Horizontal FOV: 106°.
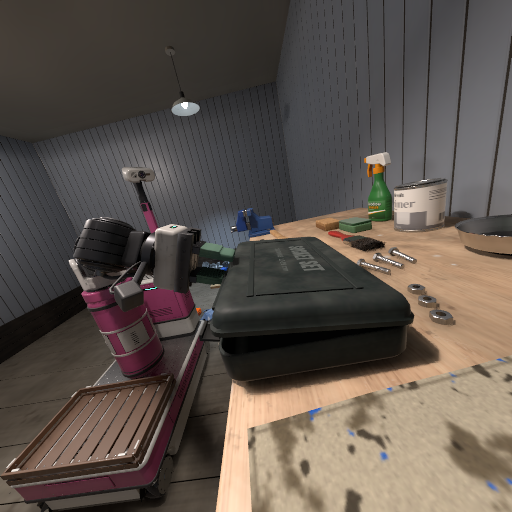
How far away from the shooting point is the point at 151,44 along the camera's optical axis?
1.577m

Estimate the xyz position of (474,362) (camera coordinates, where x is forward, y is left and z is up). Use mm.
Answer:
(166, -189, -92)

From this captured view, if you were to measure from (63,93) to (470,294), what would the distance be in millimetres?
3193

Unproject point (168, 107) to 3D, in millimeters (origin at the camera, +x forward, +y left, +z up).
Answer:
(2545, 1160, 1968)

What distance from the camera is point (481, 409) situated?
0.135 meters

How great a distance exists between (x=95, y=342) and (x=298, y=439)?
8.475 feet

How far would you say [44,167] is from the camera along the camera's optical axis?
9.113 feet

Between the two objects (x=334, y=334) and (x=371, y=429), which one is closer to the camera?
(x=371, y=429)

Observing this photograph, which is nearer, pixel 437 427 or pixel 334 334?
pixel 437 427

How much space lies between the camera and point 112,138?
266.9cm

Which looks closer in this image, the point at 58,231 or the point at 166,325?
the point at 166,325

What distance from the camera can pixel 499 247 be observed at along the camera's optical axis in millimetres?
299

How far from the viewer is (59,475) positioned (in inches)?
26.96

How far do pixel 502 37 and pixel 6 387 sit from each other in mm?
3234

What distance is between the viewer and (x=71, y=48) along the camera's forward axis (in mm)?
1463

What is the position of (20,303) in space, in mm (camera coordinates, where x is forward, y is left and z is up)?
(2214, 2715, -548)

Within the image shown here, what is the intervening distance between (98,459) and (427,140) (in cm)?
152.5

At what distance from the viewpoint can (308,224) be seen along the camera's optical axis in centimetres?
90.7

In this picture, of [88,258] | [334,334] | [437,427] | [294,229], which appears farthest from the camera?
[294,229]

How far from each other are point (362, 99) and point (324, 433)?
118.6 cm

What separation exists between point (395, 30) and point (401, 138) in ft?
1.082

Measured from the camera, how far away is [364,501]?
0.108m

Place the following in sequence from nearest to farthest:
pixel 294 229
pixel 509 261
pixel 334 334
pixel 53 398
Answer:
1. pixel 334 334
2. pixel 509 261
3. pixel 294 229
4. pixel 53 398
